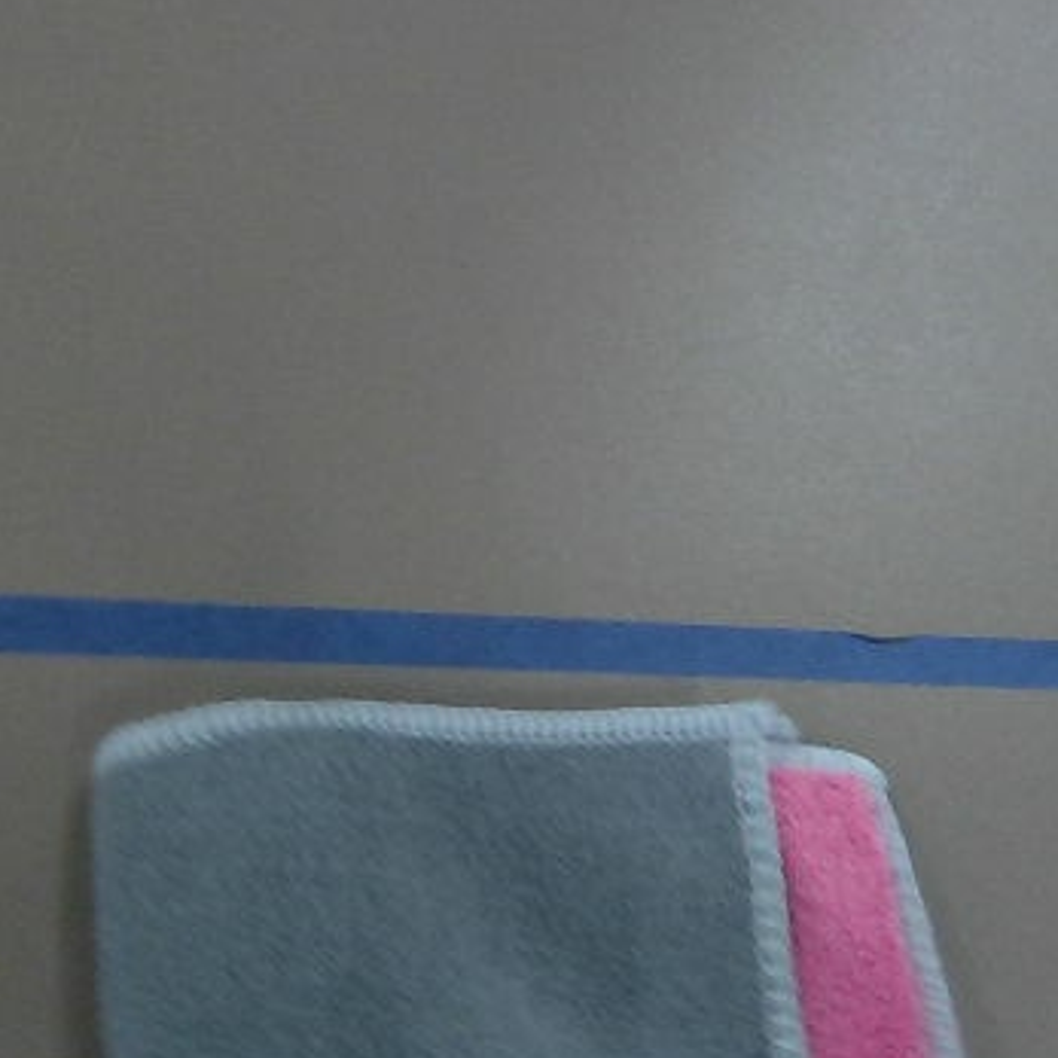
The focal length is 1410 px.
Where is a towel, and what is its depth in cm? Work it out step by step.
Location: (574, 977)
Edge pixels: (102, 972), (937, 972)
Size in the image = 937 - 102 = 835 px
Physical size ≈ 14.2 cm
Depth = focal length × physical size / size in the image = 1410 × 14.2 / 835 = 24.0 cm
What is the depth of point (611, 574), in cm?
27.5
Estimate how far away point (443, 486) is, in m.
0.28
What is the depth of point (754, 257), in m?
0.31
